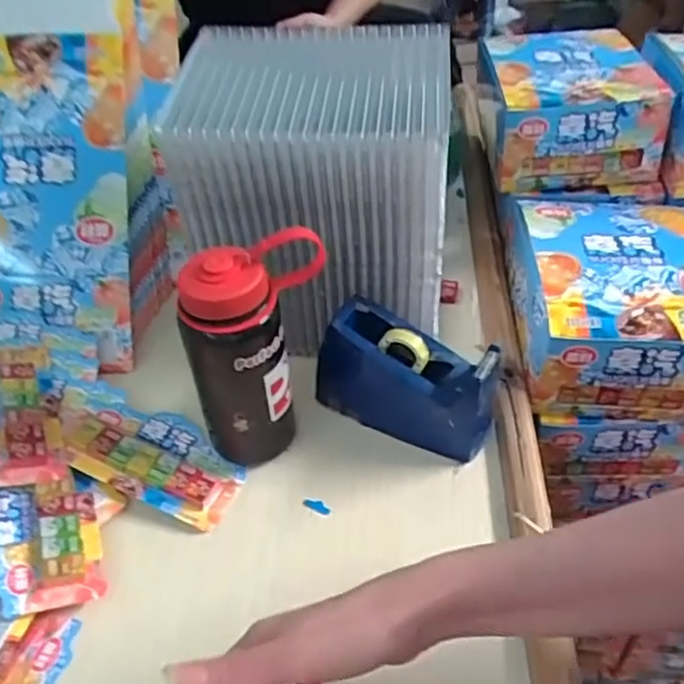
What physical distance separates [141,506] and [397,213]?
0.280m

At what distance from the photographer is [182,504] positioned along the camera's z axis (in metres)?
0.501

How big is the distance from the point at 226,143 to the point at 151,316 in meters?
0.226

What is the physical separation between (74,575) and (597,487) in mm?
452

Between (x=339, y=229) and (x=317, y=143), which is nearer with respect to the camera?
(x=317, y=143)

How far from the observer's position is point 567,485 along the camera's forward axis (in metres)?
0.644

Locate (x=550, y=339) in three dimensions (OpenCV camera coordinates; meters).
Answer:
(0.160, -0.002, 0.535)

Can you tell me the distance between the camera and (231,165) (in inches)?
18.98

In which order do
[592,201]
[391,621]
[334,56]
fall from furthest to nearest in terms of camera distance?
1. [592,201]
2. [334,56]
3. [391,621]

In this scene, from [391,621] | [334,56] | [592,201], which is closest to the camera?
[391,621]

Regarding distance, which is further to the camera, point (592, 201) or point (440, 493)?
point (592, 201)

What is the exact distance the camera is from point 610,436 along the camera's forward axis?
0.592 metres

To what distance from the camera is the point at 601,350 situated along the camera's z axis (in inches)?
20.95

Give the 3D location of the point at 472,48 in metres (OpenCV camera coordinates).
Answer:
(0.344, -0.775, 1.843)

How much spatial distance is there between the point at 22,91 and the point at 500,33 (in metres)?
1.710

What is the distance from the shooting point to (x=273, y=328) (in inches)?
18.20

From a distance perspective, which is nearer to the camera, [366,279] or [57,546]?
[57,546]

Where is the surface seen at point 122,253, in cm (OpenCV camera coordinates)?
(-19.0, -7.6, 60.3)

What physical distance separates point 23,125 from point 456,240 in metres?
0.423

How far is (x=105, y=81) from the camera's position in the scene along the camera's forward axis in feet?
1.957

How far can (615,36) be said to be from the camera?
29.40 inches

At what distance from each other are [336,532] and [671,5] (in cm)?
214.3

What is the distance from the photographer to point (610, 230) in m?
0.609
